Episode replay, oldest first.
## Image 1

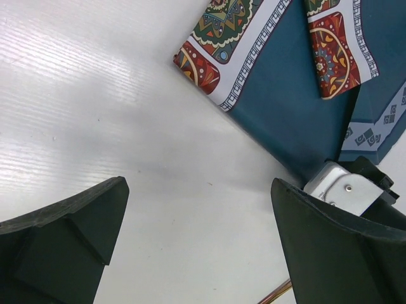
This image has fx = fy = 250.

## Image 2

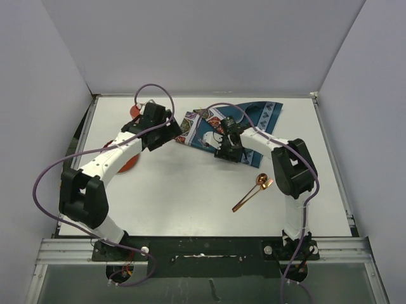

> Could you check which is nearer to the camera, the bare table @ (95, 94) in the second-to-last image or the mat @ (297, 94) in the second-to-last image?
The bare table.
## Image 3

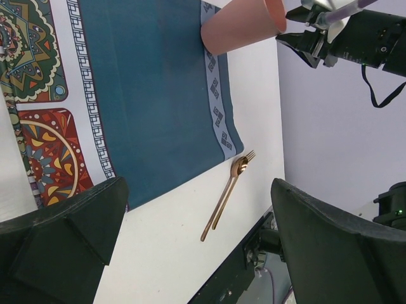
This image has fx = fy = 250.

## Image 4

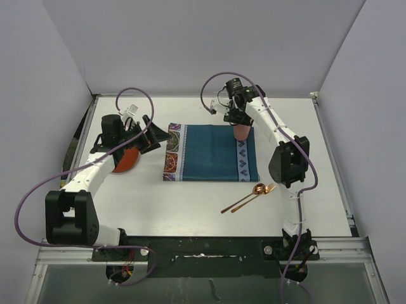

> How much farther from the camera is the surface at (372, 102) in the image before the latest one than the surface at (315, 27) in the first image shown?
342 mm.
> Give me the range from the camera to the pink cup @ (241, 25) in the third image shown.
378 mm.
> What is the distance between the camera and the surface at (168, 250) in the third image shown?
394 mm.
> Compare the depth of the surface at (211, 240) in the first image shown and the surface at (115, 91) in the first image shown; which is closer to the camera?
The surface at (115, 91) in the first image shown.
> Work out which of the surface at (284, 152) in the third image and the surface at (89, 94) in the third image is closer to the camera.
The surface at (89, 94) in the third image.
